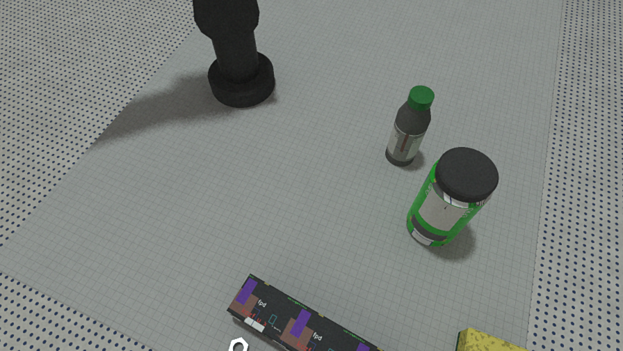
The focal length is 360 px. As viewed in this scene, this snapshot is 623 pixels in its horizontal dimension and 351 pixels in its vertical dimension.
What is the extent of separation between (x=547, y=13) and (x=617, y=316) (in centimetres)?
98.1

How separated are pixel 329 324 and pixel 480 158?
239 millimetres

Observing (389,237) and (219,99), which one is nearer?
(389,237)

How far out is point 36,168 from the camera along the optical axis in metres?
1.401

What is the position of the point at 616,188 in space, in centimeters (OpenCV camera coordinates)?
(113.6, 4.8, 135.5)

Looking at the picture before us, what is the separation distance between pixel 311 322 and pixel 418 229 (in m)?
0.174

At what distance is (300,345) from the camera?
38.4 centimetres

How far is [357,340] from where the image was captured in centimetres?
38.7

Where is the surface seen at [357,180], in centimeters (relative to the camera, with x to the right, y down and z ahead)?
(6.7, 0.7, 53.0)

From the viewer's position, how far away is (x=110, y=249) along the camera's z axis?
0.477 metres

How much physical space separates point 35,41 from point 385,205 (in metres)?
2.038

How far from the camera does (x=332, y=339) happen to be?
0.387m

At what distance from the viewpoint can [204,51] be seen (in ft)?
2.196

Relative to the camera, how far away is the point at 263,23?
71.0 centimetres

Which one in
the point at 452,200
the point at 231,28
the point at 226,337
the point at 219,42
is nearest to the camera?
the point at 452,200

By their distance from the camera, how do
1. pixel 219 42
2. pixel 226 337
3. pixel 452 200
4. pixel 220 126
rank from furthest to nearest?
pixel 220 126 > pixel 219 42 > pixel 226 337 > pixel 452 200

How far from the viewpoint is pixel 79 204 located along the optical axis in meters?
0.510

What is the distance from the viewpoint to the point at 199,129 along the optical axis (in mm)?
577

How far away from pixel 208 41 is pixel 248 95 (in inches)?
7.51

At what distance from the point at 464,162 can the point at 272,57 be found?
0.416m

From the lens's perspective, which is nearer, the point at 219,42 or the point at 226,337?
the point at 226,337

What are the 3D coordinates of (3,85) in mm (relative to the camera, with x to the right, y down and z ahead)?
(-1371, -401, 1622)
